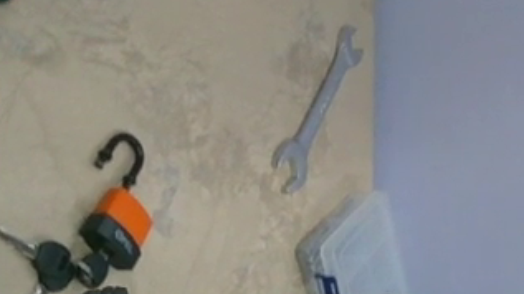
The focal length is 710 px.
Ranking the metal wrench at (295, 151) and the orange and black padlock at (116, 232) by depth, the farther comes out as the metal wrench.
